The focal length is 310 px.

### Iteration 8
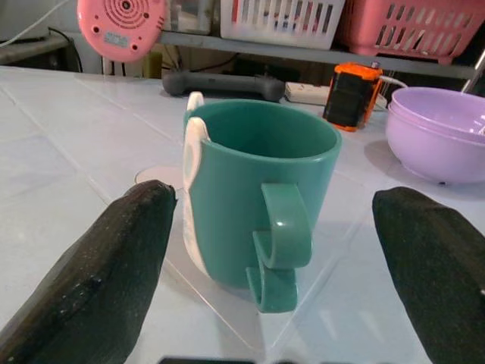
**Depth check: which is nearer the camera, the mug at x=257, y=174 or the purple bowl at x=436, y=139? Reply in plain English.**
It looks like the mug is nearer.


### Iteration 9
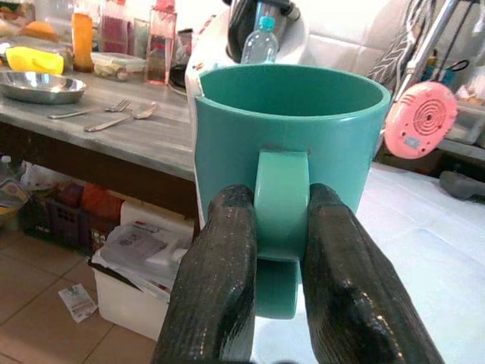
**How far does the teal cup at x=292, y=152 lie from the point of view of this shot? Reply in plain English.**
Estimated at 3.8 inches.

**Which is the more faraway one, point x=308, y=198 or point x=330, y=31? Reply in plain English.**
Point x=330, y=31, I'd say.


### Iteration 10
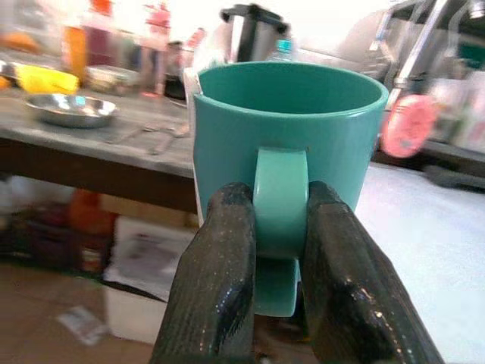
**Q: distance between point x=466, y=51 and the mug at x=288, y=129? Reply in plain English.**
Looks like 44.7 inches.

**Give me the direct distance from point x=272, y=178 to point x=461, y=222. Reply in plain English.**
That's roughly 22.5 inches.

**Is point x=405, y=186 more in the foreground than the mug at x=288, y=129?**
no


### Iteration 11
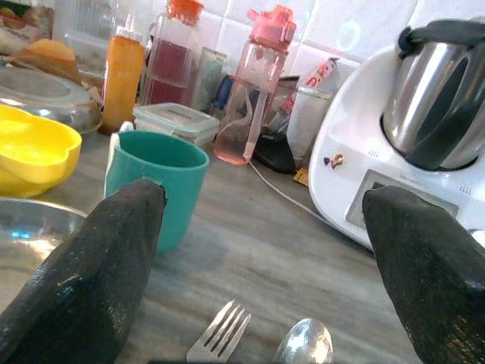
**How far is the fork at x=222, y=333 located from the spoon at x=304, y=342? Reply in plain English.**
Around 2.3 inches, point to point.

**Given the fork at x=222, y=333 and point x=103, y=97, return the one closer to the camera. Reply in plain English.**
Going with the fork at x=222, y=333.

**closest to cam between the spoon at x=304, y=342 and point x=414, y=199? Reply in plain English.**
Point x=414, y=199 is nearer the lens.

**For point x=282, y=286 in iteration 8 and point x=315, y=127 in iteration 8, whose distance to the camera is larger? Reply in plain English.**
Point x=315, y=127 in iteration 8, it's more distant.

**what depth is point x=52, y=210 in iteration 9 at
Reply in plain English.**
I'd say 47.9 inches.

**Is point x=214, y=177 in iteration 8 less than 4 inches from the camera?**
no

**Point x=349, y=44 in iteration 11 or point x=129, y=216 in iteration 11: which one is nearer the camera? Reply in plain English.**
point x=129, y=216 in iteration 11

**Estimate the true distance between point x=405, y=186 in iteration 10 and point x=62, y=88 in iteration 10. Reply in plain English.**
Around 29.8 inches, point to point.

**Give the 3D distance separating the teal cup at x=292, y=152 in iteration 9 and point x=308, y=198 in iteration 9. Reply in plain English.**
Roughly 0.8 inches.

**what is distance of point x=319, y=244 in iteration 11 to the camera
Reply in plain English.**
That's 15.6 inches.

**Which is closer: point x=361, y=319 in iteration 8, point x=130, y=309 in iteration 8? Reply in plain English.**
Going with point x=130, y=309 in iteration 8.

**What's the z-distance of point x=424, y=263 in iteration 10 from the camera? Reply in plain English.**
The camera is 14.2 inches from point x=424, y=263 in iteration 10.

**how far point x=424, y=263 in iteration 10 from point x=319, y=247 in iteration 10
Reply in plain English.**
Close to 14.4 inches.

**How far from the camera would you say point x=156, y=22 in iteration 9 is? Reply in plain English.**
36.1 inches, roughly.

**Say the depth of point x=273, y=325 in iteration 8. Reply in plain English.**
That's 6.7 inches.

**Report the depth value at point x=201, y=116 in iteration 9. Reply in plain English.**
Looks like 4.3 inches.

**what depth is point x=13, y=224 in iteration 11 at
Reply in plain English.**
It's roughly 9.1 inches from the lens.

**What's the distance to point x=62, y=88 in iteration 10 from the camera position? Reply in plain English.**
Estimated at 25.5 inches.

